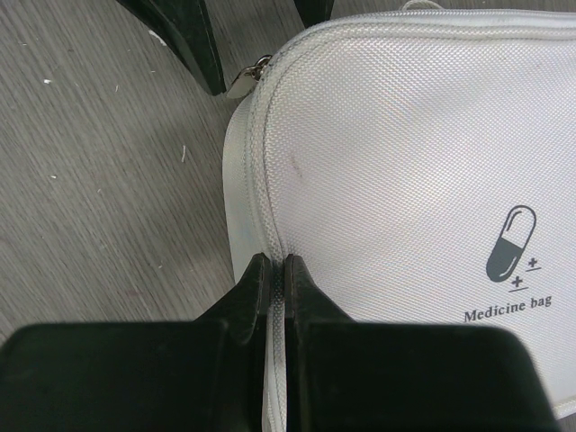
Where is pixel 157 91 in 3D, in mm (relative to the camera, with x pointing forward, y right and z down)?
(199, -71, -73)

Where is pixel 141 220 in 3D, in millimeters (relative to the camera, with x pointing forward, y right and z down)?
(208, -84, 0)

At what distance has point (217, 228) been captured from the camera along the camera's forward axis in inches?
8.76

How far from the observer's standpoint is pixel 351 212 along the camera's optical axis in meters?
0.152

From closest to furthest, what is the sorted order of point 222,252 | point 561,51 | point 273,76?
point 273,76
point 561,51
point 222,252

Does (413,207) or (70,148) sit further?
(70,148)

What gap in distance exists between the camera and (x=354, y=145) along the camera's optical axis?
14.4 cm

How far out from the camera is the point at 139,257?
0.212 meters

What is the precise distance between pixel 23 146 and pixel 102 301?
0.096m

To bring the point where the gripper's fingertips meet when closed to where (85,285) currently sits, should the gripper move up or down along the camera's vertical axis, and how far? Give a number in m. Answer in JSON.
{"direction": "down", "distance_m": 0.021}

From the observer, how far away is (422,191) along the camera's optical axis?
0.160 metres

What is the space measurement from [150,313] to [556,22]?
257mm

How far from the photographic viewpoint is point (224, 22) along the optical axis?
203mm

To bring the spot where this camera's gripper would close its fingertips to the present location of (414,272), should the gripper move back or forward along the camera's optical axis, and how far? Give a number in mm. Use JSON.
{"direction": "forward", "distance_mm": 19}

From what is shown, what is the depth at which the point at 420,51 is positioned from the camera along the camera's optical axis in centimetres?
13.9

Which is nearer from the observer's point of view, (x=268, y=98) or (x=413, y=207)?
(x=268, y=98)

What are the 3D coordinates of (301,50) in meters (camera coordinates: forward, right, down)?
(0.125, 0.007, -0.060)

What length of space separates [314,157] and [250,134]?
0.027 metres

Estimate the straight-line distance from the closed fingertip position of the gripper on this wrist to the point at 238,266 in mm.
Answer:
73

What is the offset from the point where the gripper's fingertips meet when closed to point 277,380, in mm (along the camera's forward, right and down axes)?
(3, 0, 52)

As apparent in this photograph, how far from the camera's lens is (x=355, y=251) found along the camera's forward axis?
15.7 cm

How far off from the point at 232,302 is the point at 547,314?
200 millimetres

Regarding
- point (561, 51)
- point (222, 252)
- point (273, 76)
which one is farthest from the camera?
point (222, 252)

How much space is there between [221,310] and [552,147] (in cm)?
18.2

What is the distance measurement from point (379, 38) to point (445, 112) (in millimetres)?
46

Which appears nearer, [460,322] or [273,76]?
[273,76]

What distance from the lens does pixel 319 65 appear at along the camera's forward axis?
12.8 centimetres
